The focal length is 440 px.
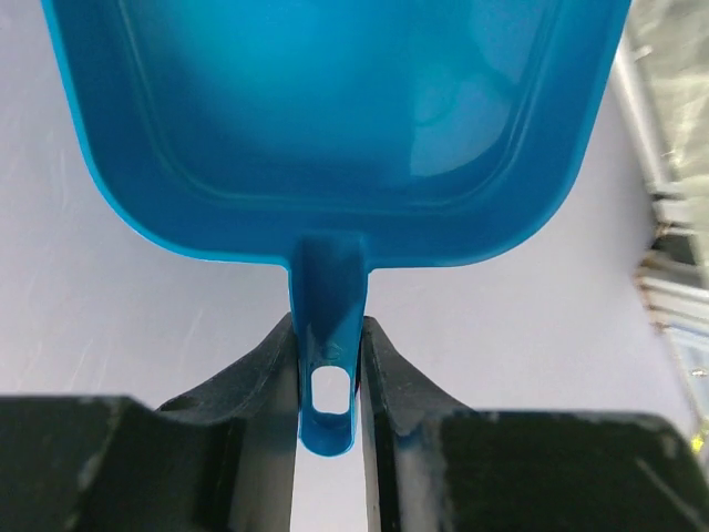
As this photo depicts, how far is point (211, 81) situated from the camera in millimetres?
103

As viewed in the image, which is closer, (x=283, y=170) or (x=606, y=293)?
(x=283, y=170)

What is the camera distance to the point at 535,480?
3.1 cm

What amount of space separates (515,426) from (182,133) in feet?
0.344

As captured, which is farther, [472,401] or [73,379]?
[472,401]

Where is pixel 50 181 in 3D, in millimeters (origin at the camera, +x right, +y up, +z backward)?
(-99, 29, -141)

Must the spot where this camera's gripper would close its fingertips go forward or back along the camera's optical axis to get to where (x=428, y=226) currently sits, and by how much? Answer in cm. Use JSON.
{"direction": "back", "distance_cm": 3.9}

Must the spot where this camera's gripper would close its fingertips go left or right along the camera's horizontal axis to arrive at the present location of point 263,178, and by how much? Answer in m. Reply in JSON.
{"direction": "left", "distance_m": 0.018}

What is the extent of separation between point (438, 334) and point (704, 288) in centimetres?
21.4

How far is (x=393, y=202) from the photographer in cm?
11.7

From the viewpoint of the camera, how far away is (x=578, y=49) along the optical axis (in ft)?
0.293

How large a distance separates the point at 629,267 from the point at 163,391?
34.5cm

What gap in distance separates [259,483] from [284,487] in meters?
0.031

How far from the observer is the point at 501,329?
10.90 inches

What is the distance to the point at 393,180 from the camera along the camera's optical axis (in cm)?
11.4

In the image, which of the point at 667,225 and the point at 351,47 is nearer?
the point at 351,47

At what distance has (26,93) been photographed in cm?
13.2

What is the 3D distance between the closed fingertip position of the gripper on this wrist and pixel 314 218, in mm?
47

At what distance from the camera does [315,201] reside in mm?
116

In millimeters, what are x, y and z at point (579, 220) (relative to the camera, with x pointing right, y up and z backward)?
(152, 33, -289)

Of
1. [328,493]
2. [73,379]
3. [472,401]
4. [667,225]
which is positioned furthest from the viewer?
[667,225]

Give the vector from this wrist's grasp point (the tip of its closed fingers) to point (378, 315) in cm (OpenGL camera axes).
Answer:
(1.9, -0.6, -7.2)

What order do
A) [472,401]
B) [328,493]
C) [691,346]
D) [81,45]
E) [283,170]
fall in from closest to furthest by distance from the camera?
[81,45]
[283,170]
[328,493]
[472,401]
[691,346]

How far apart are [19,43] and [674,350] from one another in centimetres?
50.7

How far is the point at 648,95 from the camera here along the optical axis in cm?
22.9

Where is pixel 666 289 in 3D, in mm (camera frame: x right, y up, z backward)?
(249, -17, -341)

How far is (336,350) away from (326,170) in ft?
0.163
